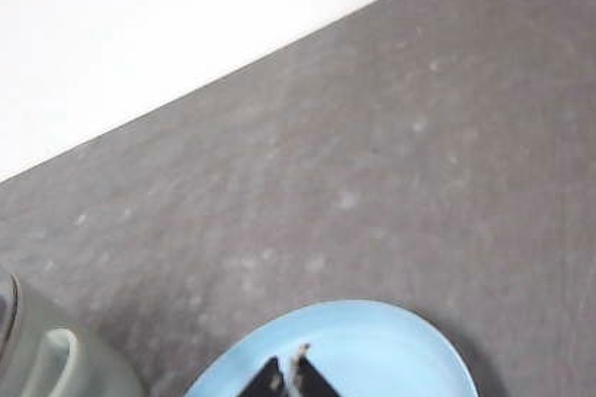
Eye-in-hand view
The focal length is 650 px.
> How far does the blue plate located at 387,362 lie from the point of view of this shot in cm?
roughly 37.5 cm
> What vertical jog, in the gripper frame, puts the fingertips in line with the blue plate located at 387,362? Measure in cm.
down 12.5 cm
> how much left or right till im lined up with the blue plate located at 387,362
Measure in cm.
right 5.8 cm
